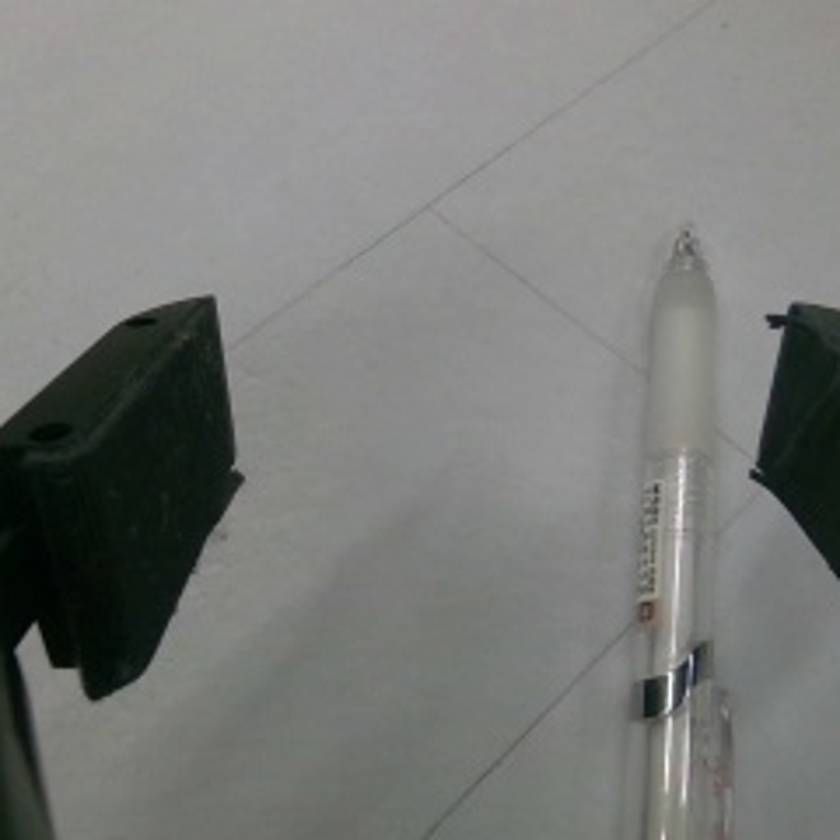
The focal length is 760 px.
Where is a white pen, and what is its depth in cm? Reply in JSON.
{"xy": [691, 806], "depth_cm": 10.9}
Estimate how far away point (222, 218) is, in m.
0.175
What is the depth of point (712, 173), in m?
0.170
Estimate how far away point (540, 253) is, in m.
0.163
